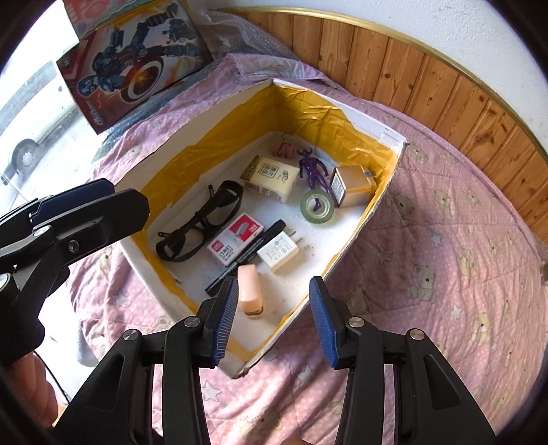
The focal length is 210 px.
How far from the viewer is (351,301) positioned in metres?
0.238

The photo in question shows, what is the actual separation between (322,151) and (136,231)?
12.75 inches

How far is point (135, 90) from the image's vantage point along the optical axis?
42.8cm

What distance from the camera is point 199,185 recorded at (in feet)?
1.016

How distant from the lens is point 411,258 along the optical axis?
10.30 inches

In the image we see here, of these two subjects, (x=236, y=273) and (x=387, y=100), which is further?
(x=387, y=100)

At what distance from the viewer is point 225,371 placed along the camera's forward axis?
0.108m

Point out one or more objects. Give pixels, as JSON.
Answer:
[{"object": "toy box", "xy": [134, 65]}]

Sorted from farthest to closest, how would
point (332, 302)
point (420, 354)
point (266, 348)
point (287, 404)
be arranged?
point (287, 404) > point (266, 348) > point (332, 302) > point (420, 354)

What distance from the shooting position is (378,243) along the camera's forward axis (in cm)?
27.4

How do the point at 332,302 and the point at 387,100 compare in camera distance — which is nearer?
the point at 332,302

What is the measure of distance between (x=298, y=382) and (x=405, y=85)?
629 millimetres

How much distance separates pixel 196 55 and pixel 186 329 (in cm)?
75.0

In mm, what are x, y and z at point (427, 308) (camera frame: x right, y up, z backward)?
(223, -117, -225)

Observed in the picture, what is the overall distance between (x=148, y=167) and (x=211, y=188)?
0.379 ft

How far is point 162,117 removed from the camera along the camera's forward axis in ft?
1.328

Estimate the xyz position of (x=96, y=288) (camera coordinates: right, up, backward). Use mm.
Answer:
(-282, -98, -242)

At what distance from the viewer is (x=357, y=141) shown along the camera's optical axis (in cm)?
27.0
